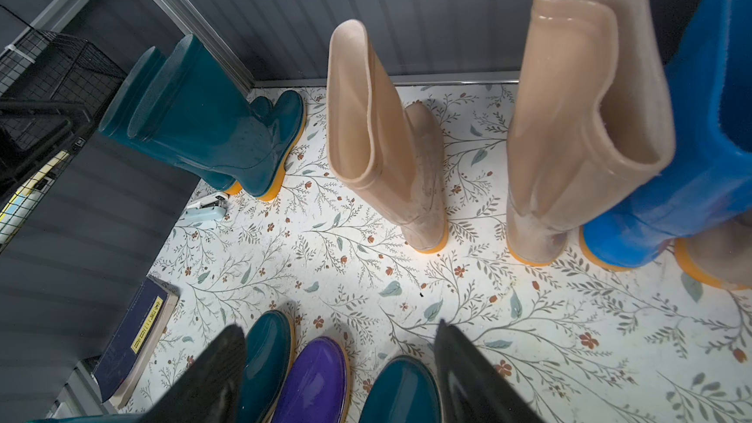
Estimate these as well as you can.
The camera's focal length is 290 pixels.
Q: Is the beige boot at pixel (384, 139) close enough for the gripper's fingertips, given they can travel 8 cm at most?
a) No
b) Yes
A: a
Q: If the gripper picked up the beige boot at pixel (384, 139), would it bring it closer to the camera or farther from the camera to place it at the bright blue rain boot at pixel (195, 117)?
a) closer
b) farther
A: b
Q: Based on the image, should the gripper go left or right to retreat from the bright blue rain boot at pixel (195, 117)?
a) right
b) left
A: a
